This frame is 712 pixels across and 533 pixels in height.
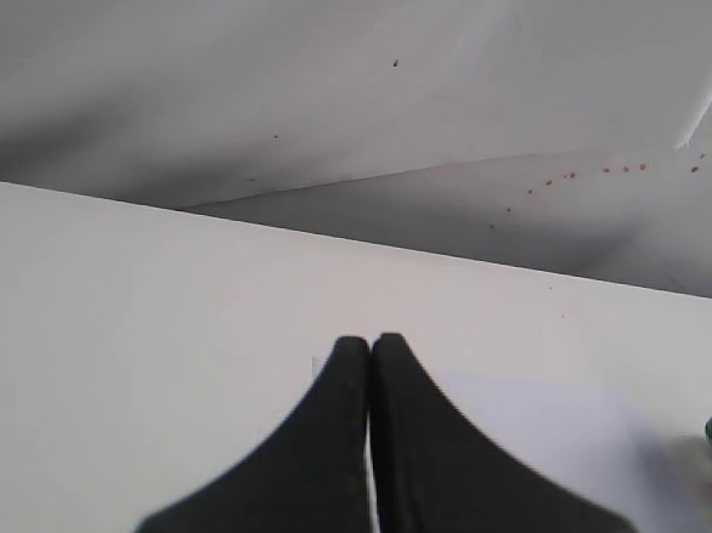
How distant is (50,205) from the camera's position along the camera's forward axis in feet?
2.011

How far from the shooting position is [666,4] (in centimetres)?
64.0

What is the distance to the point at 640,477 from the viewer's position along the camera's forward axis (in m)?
0.514

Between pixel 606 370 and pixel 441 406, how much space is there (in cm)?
59.4

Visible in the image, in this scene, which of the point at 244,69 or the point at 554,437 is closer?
the point at 554,437

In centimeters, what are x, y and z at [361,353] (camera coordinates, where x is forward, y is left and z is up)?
(10.6, -0.1, -1.5)

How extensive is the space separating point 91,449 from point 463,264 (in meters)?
0.455

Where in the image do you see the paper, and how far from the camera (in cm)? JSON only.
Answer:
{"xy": [549, 444], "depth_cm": 51.9}

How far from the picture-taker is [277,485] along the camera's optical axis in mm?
66

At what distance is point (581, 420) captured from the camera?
55.2 cm

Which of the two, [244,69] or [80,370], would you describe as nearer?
[80,370]

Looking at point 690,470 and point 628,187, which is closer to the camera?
point 690,470

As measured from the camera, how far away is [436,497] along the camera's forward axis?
63 mm

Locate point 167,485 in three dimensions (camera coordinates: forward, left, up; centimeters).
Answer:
(40.5, 12.4, -14.4)

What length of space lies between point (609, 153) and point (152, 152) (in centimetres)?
58.0

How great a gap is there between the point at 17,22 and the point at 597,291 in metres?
0.720

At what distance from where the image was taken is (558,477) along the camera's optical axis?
493 millimetres

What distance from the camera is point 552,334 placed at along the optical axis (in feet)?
2.133
